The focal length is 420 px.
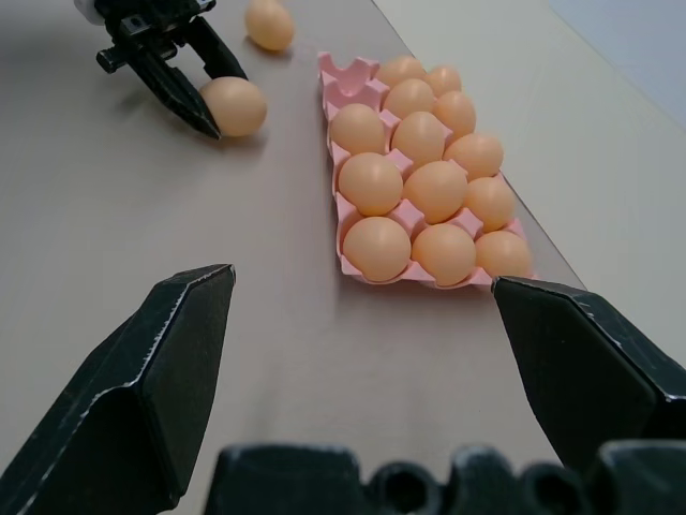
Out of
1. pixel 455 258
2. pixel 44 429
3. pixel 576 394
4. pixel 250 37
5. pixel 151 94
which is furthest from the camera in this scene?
pixel 250 37

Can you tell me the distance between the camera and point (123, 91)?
306mm

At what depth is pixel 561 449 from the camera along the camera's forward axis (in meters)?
0.076

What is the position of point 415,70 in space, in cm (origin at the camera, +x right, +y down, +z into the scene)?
(6.7, -16.2, 36.8)

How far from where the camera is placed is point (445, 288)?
26.6 centimetres

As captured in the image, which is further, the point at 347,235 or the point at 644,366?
the point at 347,235

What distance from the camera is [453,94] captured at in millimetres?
355

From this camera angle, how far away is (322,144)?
342 mm

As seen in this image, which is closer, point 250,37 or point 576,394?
point 576,394

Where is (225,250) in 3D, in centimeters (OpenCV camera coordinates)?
(-6.7, -0.4, 25.2)

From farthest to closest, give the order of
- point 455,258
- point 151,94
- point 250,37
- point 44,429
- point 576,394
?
point 250,37, point 151,94, point 455,258, point 576,394, point 44,429

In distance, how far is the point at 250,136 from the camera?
0.318 metres

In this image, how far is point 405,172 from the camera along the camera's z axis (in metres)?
0.297

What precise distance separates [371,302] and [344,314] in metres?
0.022

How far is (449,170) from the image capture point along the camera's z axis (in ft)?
0.935

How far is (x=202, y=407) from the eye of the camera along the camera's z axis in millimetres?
77

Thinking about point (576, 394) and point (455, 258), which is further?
point (455, 258)

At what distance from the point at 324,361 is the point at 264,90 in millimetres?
243

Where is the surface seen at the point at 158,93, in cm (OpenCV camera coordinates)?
(-11.9, -10.7, 27.8)

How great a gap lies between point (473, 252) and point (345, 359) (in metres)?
0.101

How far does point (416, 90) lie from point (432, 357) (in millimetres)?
211

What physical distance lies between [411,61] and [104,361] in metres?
0.375

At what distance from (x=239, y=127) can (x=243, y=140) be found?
23 mm
